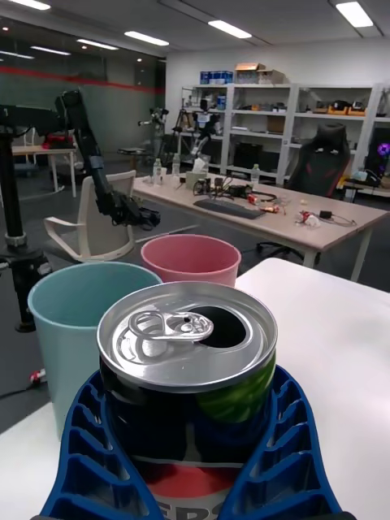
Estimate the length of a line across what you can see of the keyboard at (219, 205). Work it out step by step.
Physical size ~ 43.0 cm
Endpoints: (196, 201), (261, 215)
Apparent size = sqrt((261 - 196)**2 + (215 - 201)**2) = 66 px
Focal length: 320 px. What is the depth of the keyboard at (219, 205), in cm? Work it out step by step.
Depth = focal length * physical size / apparent size = 320 * 43.0 / 66 = 208.5 cm
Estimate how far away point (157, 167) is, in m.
2.481
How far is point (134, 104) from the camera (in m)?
7.693
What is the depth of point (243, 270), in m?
2.858
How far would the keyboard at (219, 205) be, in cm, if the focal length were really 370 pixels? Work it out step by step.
Depth = focal length * physical size / apparent size = 370 * 43.0 / 66 = 241.1 cm
